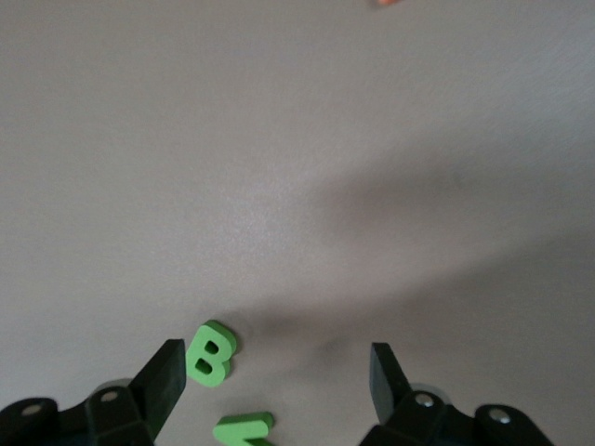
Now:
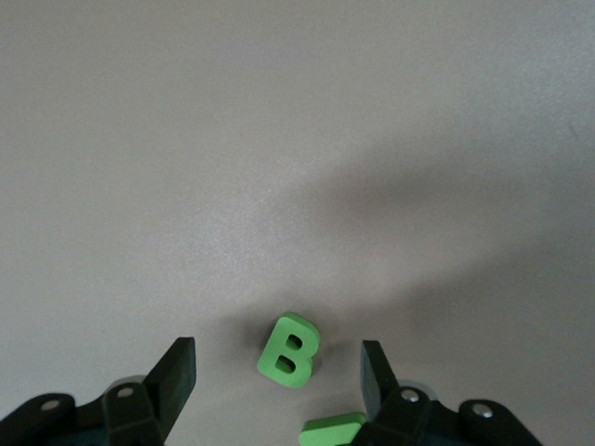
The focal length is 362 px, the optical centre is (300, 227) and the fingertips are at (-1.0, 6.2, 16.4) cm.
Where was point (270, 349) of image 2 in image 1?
[191, 352]
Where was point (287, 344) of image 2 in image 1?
[206, 349]
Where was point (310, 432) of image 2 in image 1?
[221, 427]
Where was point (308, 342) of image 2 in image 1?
[223, 348]
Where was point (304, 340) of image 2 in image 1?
[220, 346]
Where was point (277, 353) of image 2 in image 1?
[197, 356]
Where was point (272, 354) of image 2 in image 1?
[193, 357]
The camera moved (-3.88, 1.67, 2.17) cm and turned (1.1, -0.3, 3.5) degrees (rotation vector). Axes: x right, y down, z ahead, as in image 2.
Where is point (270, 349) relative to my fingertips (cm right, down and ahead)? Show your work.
Same point in image 1: (191, 352)
Lens distortion: small
Corrected for the turn = (191, 352) rotated by (-1.1, 0.3, -3.5) degrees = (200, 366)
Disparity in x = 200 - 270 = -70 px
Pixels from centre = 200 - 300 = -100 px
Depth = (focal length * move right - pixels from centre * move ahead) / disparity = (362 * (-3.88) - (-100) * 2.17) / (-70) = (-1404.56 - (-217)) / (-70) = -1187.56 / (-70) = 17.0 cm
Right of the camera = (x - centre x) * depth / focal length = (270 - 300) * 17.0 / 362 = -1.4 cm
Down from the camera = (y - centre y) * depth / focal length = (349 - 227) * 17.0 / 362 = 5.7 cm
Offset = (right, down, depth) - fingertips = (-1.4, 5.7, 17.0) - (-1.0, 6.2, 16.4) = (-0.4, -0.5, 0.6) cm
Is that point where the fingertips would close? maybe
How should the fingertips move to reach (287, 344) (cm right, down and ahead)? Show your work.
Same point in image 1: (206, 349)
Lens distortion: small
Corrected for the turn = (206, 349) rotated by (-1.1, 0.3, -3.5) degrees = (215, 362)
Disparity in x = 215 - 287 = -72 px
Pixels from centre = 215 - 300 = -85 px
Depth = (focal length * move right - pixels from centre * move ahead) / disparity = (362 * (-3.88) - (-85) * 2.17) / (-72) = (-1404.56 - (-184.45)) / (-72) = -1220.11 / (-72) = 16.9 cm
Right of the camera = (x - centre x) * depth / focal length = (287 - 300) * 16.9 / 362 = -0.6 cm
Down from the camera = (y - centre y) * depth / focal length = (344 - 227) * 16.9 / 362 = 5.5 cm
Offset = (right, down, depth) - fingertips = (-0.6, 5.5, 16.9) - (-1.0, 6.2, 16.4) = (0.4, -0.7, 0.5) cm
Is that point where the fingertips would close? maybe
